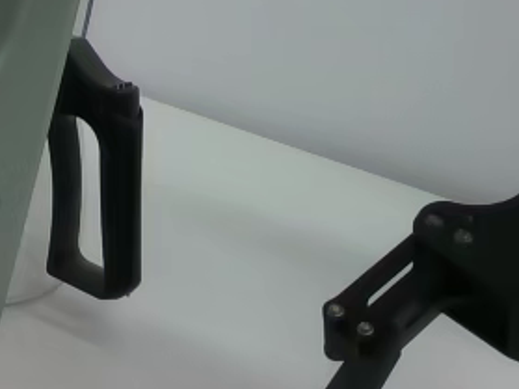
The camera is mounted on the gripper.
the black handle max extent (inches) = 4.0
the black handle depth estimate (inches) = 18.0
